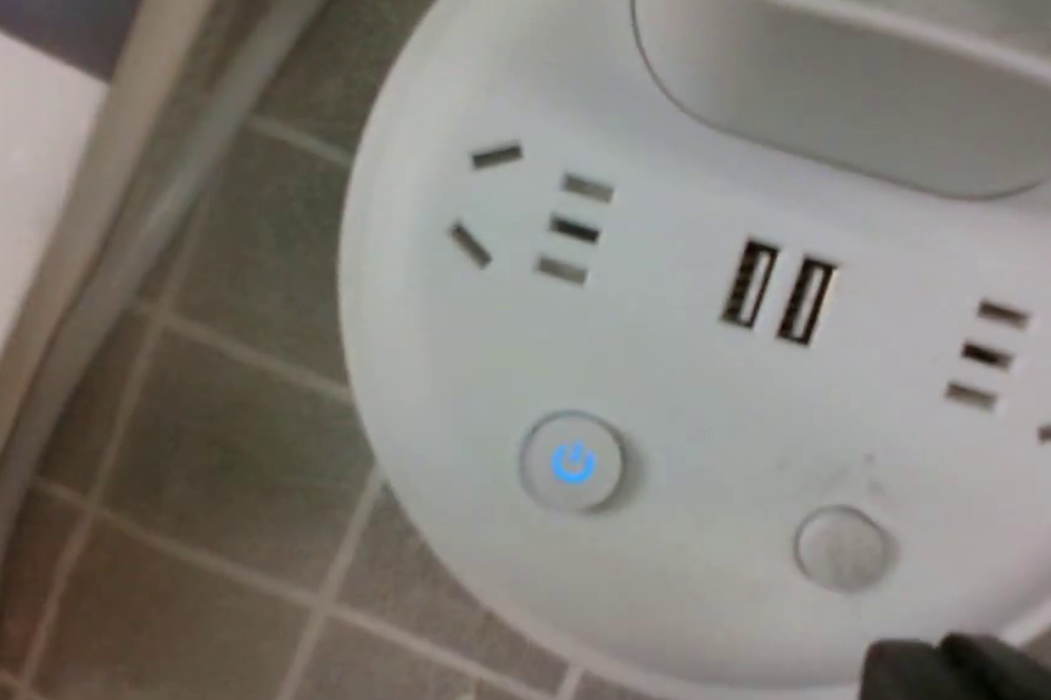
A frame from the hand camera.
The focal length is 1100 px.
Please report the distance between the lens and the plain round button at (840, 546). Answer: 16.9 cm
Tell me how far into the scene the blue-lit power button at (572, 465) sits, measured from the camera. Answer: 16.9 cm
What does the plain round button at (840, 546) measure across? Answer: 1.5 cm
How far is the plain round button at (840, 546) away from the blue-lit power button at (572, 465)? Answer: 4.3 cm
